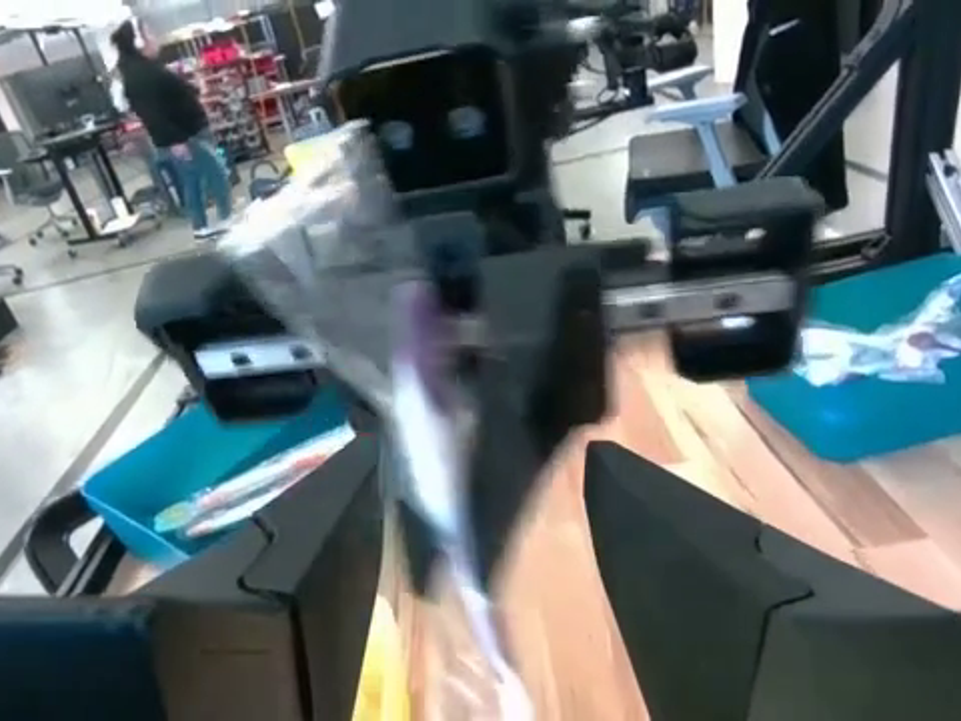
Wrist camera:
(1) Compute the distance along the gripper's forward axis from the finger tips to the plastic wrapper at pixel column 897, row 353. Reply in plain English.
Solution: That'd be 25.2 centimetres.
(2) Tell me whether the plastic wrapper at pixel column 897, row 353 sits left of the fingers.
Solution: No.
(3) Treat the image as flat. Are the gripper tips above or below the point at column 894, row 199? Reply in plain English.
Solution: In the image, the gripper tips are below the point at column 894, row 199.
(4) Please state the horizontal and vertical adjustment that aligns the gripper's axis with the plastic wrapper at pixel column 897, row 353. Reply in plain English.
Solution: Go 25.7 centimetres to the right and 6.3 centimetres down.
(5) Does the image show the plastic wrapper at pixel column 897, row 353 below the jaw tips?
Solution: No.
